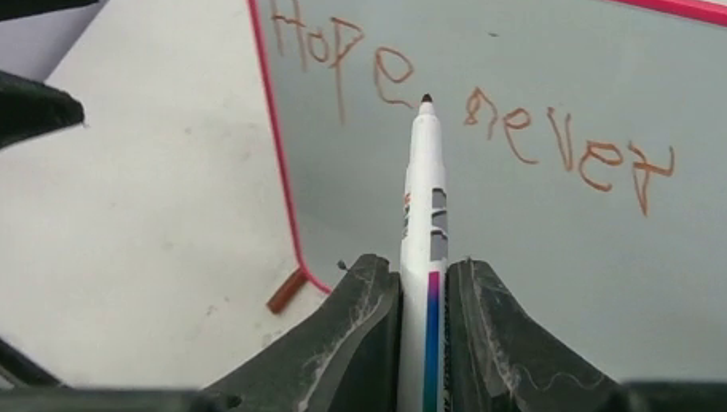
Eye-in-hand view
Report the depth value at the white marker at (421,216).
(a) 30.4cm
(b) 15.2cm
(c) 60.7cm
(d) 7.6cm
(b)

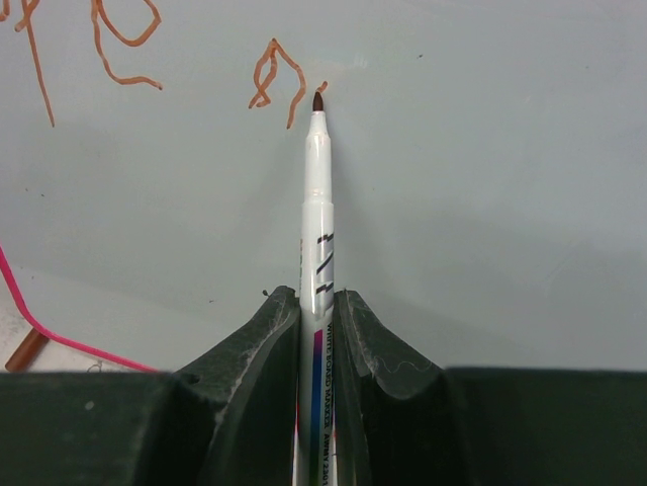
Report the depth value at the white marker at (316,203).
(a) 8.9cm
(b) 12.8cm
(b)

